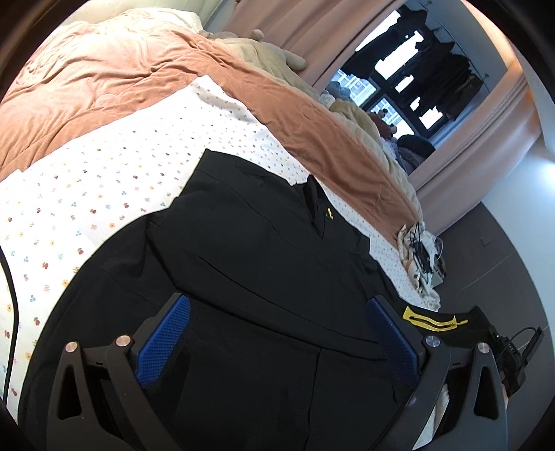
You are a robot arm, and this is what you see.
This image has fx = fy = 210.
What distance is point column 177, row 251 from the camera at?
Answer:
~8.2 inches
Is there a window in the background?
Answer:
Yes, there is.
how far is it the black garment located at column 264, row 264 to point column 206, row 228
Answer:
~3.4 inches
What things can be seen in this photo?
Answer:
A black garment spread on a bed with white patterned and peach-coloured bedding, pinkish curtains, a window, hanging dark clothes and the gripper's fingers.
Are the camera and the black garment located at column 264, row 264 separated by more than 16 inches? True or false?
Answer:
false
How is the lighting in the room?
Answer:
The room is well lit, with bright light showing through the window in the background.
